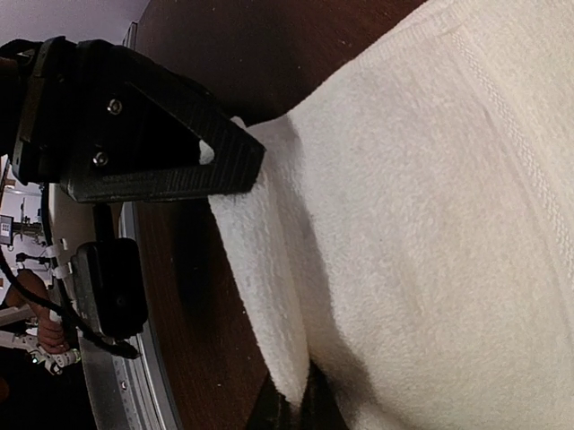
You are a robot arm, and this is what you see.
I can touch the towel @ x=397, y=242 with my fingertips by moving 3 centimetres to the right, 5 centimetres up and 1 centimetre forward.
